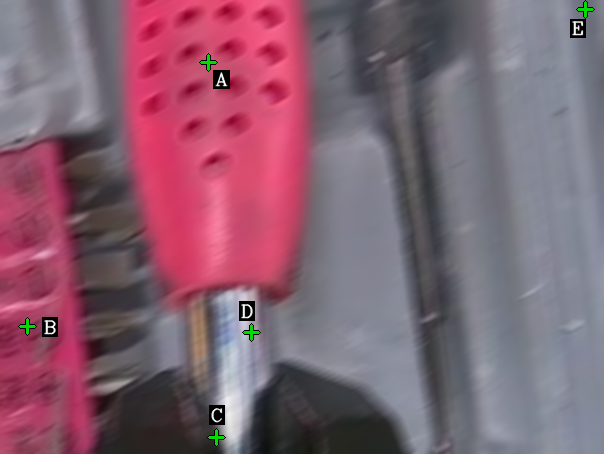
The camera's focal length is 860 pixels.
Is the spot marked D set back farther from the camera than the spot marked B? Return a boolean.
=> False
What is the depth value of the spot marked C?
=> 9.1 cm.
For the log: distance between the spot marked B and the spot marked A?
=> 4.9 cm.
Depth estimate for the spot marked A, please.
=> 10.1 cm.
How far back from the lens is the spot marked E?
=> 12.6 cm.
